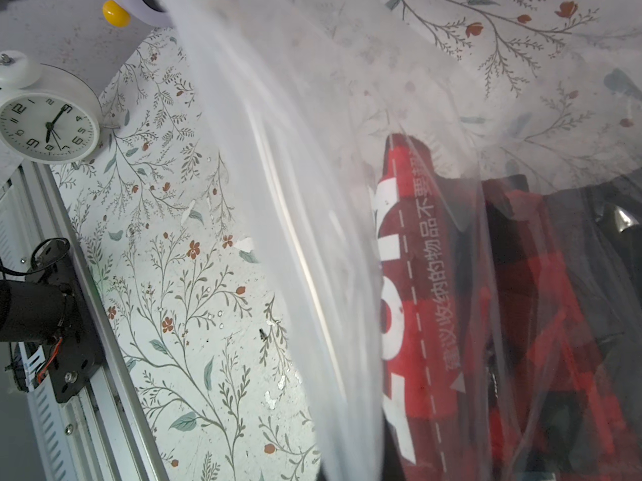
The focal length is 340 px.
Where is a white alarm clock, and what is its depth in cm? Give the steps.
Pixel: (42, 107)
Endpoints: (3, 143), (39, 63)
Size in the image = √((39 - 3)² + (143 - 63)²) = 88 px
Real size ≈ 10.9 cm
Depth = focal length · real size / size in the image = 340 · 10.9 / 88 = 42.1 cm
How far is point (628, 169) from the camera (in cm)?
24.0
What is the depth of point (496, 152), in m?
0.279
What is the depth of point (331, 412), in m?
0.087
